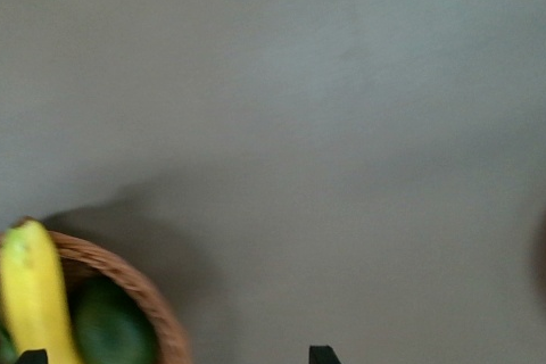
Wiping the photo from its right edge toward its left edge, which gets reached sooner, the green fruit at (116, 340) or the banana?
the green fruit

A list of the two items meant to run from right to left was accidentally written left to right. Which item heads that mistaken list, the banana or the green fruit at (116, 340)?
the banana

